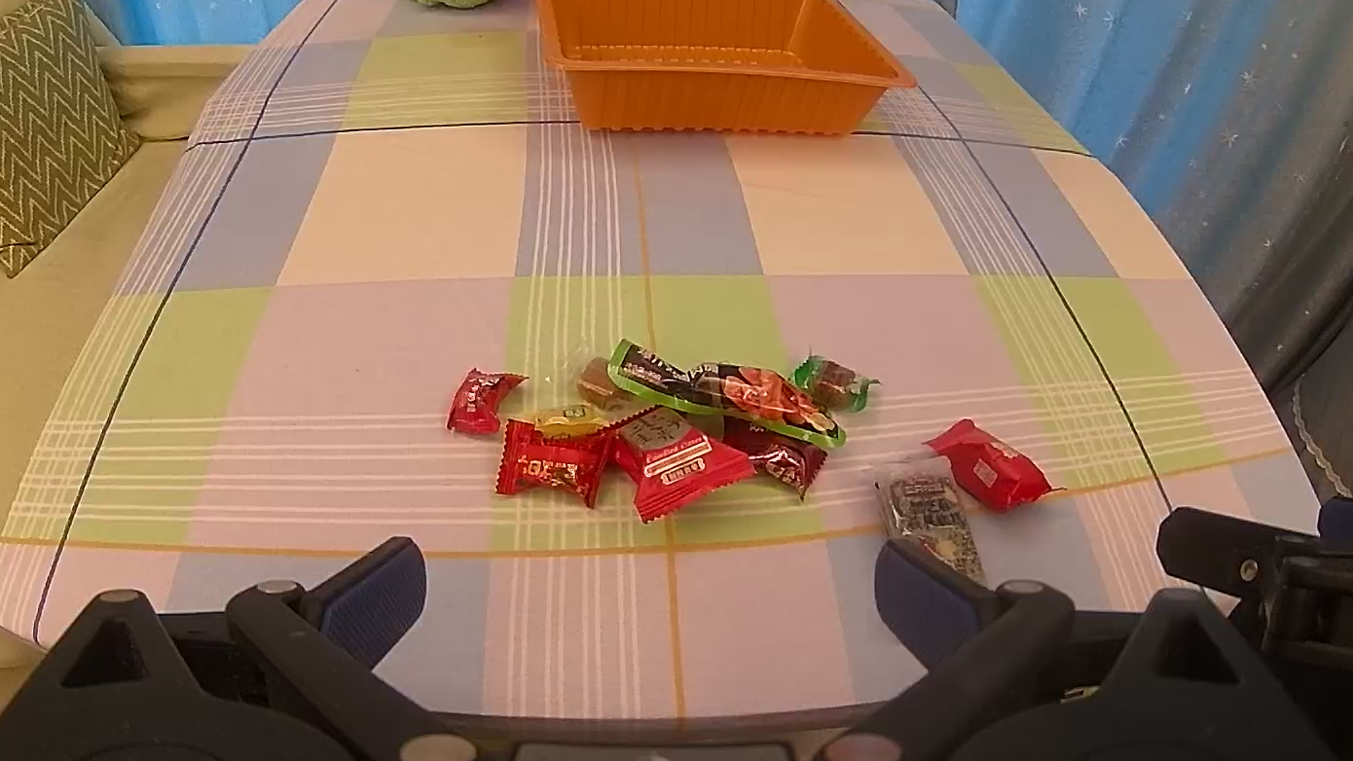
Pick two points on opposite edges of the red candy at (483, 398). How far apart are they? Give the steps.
Physical size ≈ 3.1 cm
Edge pixels: (466, 432), (497, 374)
Size in pixels = √((497 − 466)² + (432 − 374)²) = 66 px
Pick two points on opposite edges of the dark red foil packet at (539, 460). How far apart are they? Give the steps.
Physical size ≈ 4.6 cm
Edge pixels: (502, 454), (603, 470)
Size in pixels = √((603 − 502)² + (470 − 454)²) = 102 px
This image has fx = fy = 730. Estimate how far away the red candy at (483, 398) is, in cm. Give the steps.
Distance = focal length × physical size / size in pixels = 730 × 3.1 / 66 = 34.3 cm
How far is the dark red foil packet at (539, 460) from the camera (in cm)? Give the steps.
Distance = focal length × physical size / size in pixels = 730 × 4.6 / 102 = 32.9 cm
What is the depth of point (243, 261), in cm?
40.6
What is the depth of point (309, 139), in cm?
49.7
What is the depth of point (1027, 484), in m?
0.311
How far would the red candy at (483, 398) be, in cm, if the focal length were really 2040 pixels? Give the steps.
Distance = focal length × physical size / size in pixels = 2040 × 3.1 / 66 = 95.8 cm
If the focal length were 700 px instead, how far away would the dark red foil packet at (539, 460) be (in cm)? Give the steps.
Distance = focal length × physical size / size in pixels = 700 × 4.6 / 102 = 31.6 cm
